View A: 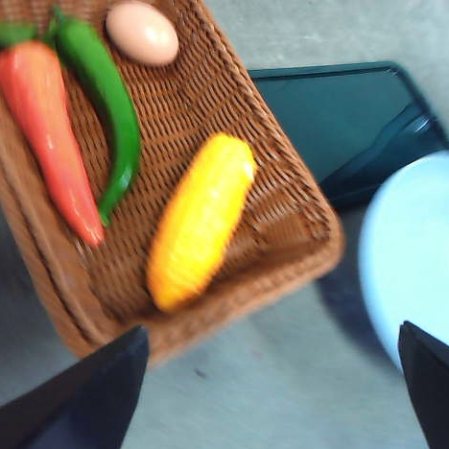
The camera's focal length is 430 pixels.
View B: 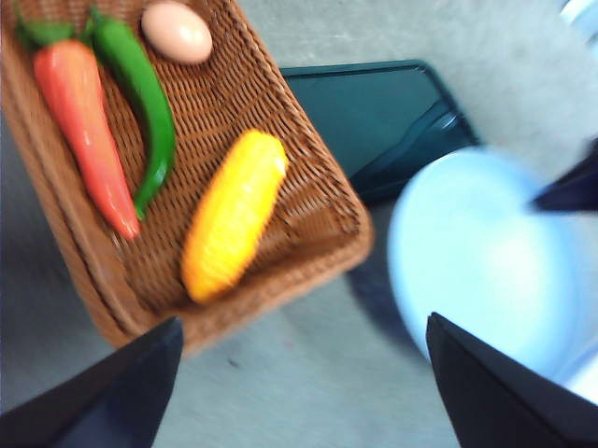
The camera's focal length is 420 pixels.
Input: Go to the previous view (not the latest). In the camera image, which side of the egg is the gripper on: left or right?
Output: right
